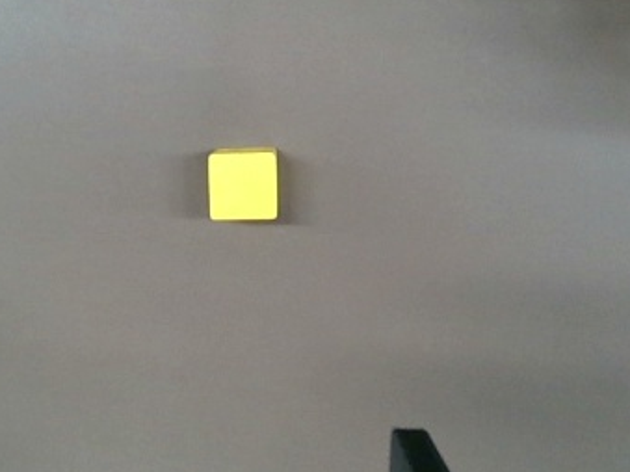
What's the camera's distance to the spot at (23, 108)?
55.8cm
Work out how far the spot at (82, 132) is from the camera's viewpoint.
56.4cm
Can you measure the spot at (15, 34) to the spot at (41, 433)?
34.3cm
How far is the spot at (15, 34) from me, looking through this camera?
54.6cm
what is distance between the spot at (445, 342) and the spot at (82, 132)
34.2cm
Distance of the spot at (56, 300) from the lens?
59.3cm
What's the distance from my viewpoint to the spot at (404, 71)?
56.4cm
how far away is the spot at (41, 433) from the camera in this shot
61.7cm
